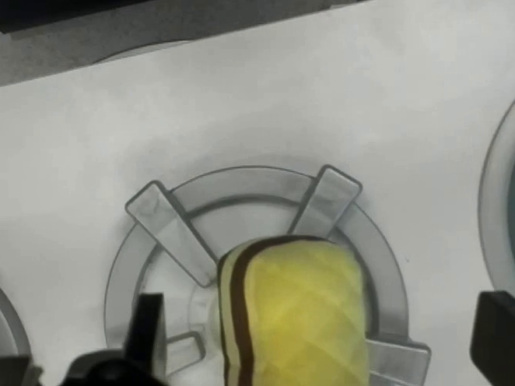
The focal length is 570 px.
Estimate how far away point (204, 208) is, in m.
0.249
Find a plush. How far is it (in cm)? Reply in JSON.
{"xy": [305, 332], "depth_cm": 17.8}
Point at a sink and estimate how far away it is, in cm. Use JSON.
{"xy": [494, 191], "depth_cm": 23.5}
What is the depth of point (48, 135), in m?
0.263
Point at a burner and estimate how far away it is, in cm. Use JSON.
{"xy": [260, 180], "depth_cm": 24.3}
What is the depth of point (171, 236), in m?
0.229
